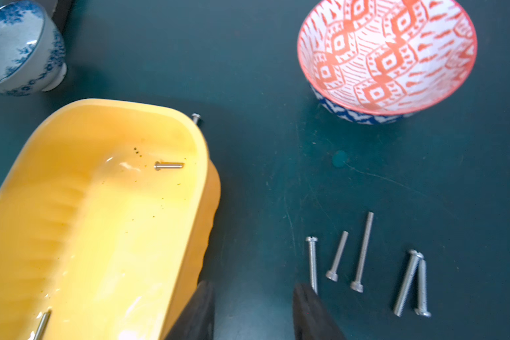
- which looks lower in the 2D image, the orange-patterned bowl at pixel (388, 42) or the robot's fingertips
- the robot's fingertips
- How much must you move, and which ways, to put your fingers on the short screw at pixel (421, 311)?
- right 118 mm, down 60 mm, forward 34 mm
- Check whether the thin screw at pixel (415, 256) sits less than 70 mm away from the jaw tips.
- nope
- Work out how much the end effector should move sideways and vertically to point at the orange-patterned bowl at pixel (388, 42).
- right 126 mm, up 94 mm
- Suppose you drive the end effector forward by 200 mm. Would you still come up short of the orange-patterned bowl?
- nope
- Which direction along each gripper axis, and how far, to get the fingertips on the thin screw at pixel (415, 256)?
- right 121 mm, down 37 mm, forward 58 mm
